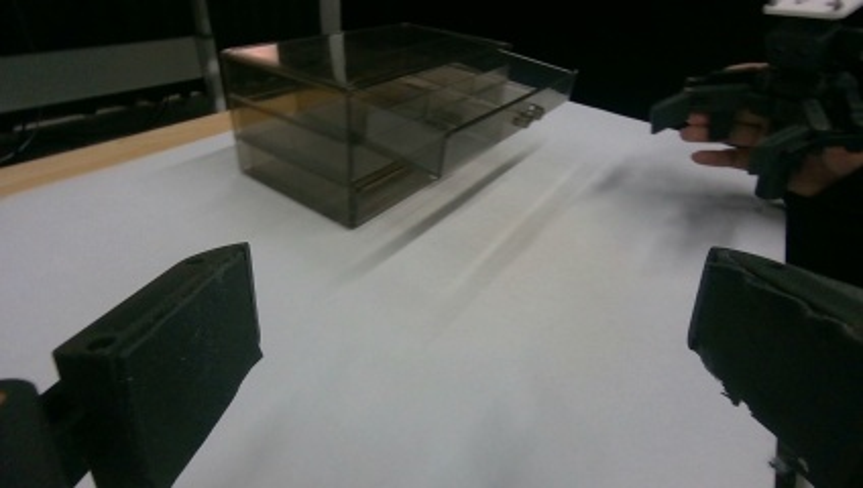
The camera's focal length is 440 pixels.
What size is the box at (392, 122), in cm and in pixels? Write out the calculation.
Physical size ≈ 29.9 cm
Opposite edges: (238, 145), (568, 97)
Size in pixels = √((568 - 238)² + (145 - 97)²) = 333 px
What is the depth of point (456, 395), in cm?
22.5
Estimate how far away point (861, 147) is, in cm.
29.4
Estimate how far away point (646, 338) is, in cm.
27.1
